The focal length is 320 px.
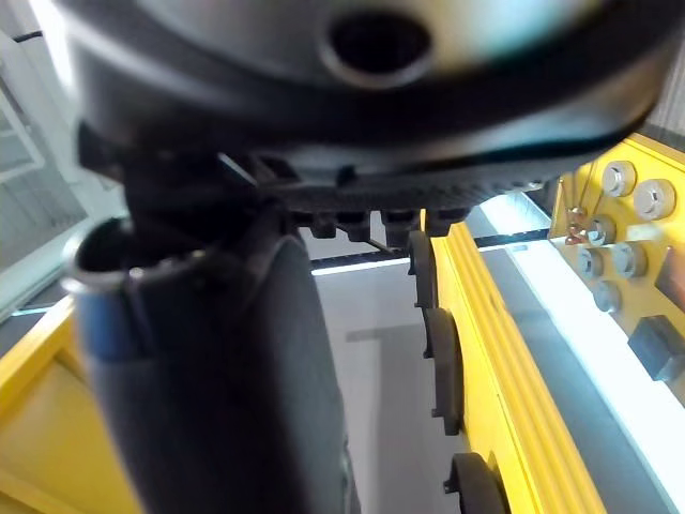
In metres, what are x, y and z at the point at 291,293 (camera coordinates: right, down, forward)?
(-0.011, 0.006, 0.058)

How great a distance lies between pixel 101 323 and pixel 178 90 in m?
0.033

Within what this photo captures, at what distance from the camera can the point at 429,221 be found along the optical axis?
11.4cm

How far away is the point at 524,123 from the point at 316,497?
0.245 ft

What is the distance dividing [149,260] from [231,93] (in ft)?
0.091

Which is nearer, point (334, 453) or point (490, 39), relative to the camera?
point (490, 39)

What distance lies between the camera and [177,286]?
0.043 m

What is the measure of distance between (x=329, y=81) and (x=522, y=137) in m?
0.032

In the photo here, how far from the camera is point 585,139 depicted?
56mm

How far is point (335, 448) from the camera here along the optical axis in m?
0.070

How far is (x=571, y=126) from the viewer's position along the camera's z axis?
0.173 feet

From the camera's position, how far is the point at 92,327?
42 millimetres

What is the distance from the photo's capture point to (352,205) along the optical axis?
72 mm

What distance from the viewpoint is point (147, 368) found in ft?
0.141

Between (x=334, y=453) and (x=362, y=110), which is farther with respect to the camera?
(x=334, y=453)

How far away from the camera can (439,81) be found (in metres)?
0.046

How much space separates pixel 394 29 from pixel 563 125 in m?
0.032

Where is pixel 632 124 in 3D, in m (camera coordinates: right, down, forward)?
(0.051, -0.025, 0.057)

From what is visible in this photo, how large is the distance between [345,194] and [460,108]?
2.5 centimetres

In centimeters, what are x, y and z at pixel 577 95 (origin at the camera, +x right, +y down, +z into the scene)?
(3.4, -2.5, 4.8)
